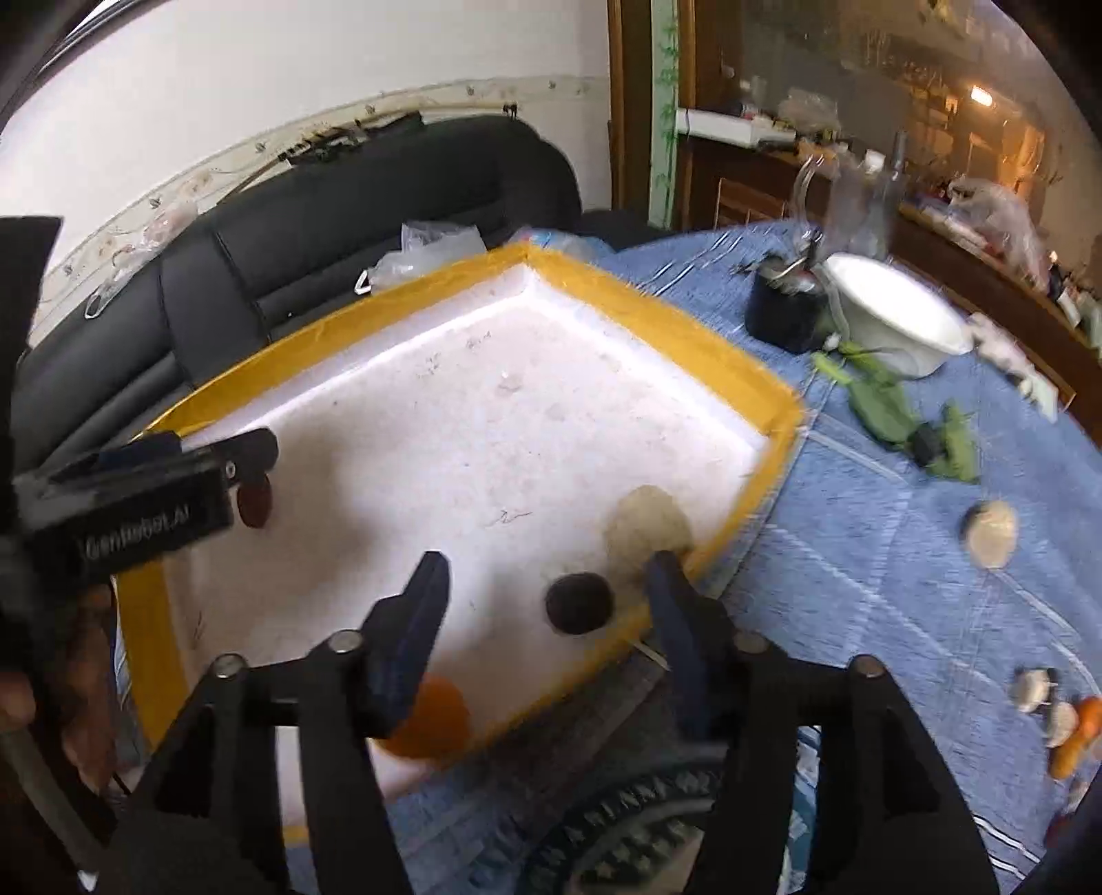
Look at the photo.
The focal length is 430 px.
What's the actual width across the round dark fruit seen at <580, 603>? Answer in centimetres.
A grasp on the round dark fruit seen at <580, 603> requires a jaw opening of about 2.6 centimeters.
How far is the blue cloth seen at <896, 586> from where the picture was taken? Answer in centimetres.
The z-distance from the camera to the blue cloth seen at <896, 586> is 14.9 centimeters.
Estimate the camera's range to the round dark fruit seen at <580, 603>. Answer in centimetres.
The round dark fruit seen at <580, 603> lies at roughly 14.8 centimeters from the camera.
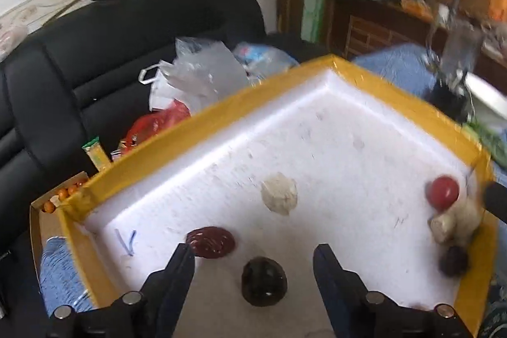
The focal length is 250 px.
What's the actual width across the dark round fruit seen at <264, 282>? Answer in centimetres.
A grasp on the dark round fruit seen at <264, 282> requires a jaw opening of about 2.5 centimeters.
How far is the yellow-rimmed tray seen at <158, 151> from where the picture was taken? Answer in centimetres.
The z-distance from the camera to the yellow-rimmed tray seen at <158, 151> is 15.9 centimeters.
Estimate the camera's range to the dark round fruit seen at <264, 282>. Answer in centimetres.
The dark round fruit seen at <264, 282> lies at roughly 12.4 centimeters from the camera.
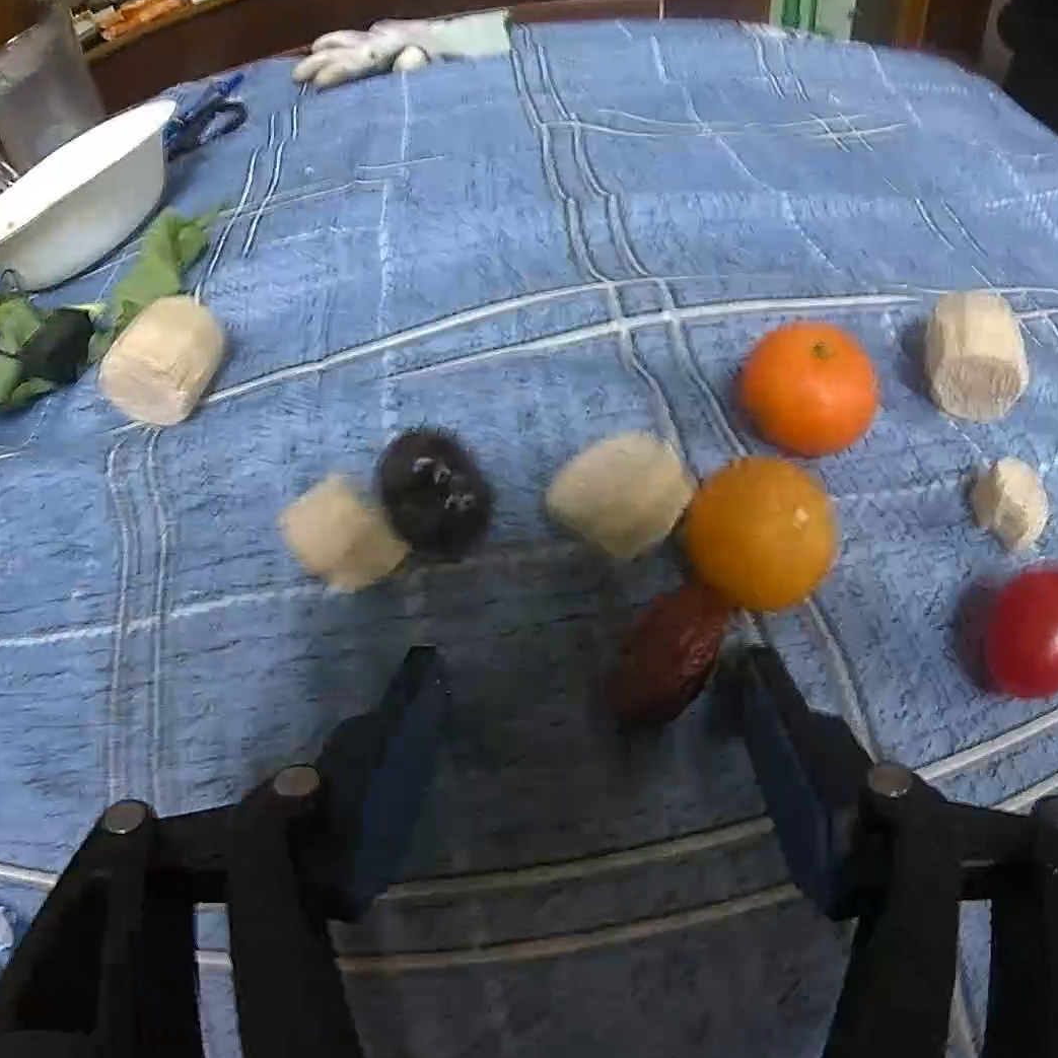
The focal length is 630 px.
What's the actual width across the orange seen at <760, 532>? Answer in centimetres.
A grasp on the orange seen at <760, 532> requires a jaw opening of about 3.2 centimeters.
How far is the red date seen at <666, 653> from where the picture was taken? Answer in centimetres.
The z-distance from the camera to the red date seen at <666, 653> is 11.3 centimeters.
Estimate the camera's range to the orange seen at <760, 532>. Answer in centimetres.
The orange seen at <760, 532> lies at roughly 11.8 centimeters from the camera.
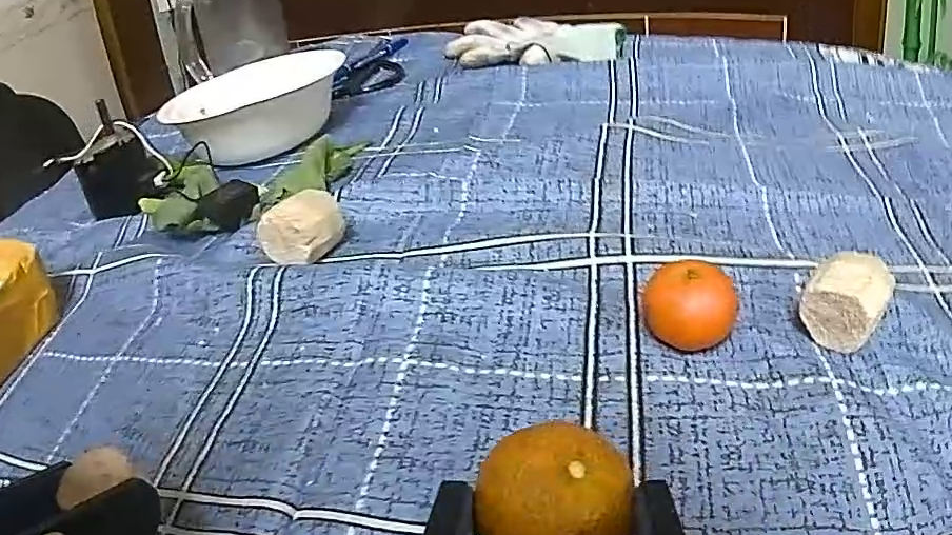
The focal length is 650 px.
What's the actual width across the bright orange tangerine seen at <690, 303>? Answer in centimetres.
A grasp on the bright orange tangerine seen at <690, 303> requires a jaw opening of about 3.6 centimeters.
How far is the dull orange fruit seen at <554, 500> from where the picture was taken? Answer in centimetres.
The z-distance from the camera to the dull orange fruit seen at <554, 500> is 11.0 centimeters.
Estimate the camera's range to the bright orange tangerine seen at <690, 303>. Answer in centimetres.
The bright orange tangerine seen at <690, 303> lies at roughly 22.3 centimeters from the camera.
